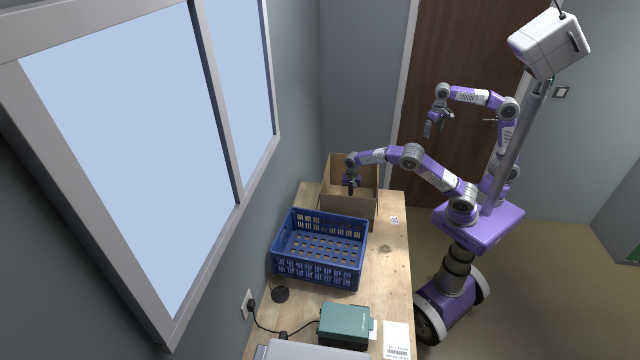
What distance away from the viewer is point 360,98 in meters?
2.489

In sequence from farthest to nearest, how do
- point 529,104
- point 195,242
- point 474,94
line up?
point 474,94 > point 529,104 > point 195,242

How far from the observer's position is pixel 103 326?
0.499 m

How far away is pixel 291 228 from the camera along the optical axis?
1.623m

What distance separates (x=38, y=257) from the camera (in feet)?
1.266

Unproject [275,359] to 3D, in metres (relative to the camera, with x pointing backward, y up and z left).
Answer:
(-0.655, -0.376, 0.093)

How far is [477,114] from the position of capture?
2421 mm

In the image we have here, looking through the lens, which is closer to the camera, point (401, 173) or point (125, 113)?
point (125, 113)

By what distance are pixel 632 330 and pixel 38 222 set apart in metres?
3.182

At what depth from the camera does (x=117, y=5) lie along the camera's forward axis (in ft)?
1.425

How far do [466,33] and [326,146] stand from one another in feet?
4.450

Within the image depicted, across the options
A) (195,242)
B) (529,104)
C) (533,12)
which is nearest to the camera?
(195,242)

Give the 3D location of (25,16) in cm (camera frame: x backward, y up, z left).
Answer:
(-32.2, 16.8, 30.3)

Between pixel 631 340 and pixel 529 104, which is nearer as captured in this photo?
pixel 529 104

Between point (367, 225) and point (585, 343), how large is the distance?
1862 mm

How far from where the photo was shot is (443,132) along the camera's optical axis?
2558 mm

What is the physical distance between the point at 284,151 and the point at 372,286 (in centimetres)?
75.5

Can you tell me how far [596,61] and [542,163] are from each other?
2.719 ft

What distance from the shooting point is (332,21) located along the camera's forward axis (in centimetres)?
217.5

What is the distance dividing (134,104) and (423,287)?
1.948m

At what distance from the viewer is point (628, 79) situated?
6.916 ft

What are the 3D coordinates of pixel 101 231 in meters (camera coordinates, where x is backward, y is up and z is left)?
(-0.443, -0.073, 0.310)

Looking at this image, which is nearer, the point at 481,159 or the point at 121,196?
the point at 121,196
